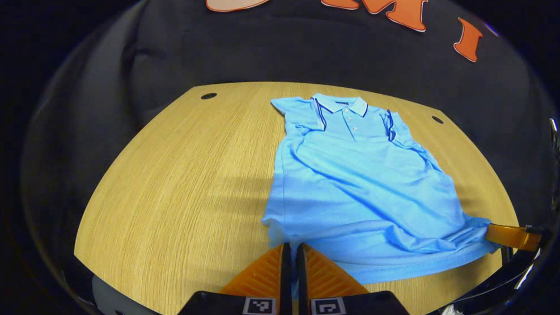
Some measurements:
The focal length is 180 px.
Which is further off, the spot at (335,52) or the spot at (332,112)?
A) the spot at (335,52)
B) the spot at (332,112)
A

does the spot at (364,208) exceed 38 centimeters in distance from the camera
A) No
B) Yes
A

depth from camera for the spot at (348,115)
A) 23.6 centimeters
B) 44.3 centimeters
B

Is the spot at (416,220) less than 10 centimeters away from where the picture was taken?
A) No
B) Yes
A

